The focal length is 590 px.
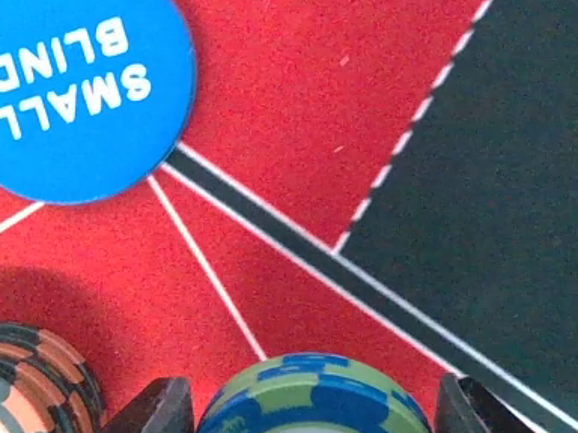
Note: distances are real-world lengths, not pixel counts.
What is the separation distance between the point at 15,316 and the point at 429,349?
0.081m

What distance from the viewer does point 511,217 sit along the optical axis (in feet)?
0.370

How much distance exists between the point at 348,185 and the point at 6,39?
7.2cm

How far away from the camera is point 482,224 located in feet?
0.371

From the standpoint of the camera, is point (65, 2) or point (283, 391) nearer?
point (283, 391)

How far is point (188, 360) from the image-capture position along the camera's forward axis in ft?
0.380

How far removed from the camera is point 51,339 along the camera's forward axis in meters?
0.115

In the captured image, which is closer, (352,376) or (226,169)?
(352,376)

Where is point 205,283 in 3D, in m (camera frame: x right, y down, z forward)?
(-0.016, 0.013, 0.115)

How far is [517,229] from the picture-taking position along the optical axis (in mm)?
113

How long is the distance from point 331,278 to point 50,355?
0.179 feet

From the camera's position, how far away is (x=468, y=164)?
113 millimetres

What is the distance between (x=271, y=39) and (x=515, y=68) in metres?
0.048

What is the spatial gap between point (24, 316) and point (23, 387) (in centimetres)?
1.9

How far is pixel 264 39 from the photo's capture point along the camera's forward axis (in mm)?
114

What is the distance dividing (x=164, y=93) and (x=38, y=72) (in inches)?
0.98

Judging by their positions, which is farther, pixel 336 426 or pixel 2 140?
pixel 2 140

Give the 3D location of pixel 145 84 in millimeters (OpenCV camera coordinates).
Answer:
(-27, -25, 111)

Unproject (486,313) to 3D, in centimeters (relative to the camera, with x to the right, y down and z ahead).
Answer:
(3.8, 1.9, 11.3)

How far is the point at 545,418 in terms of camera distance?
0.113 m

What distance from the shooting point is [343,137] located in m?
0.114
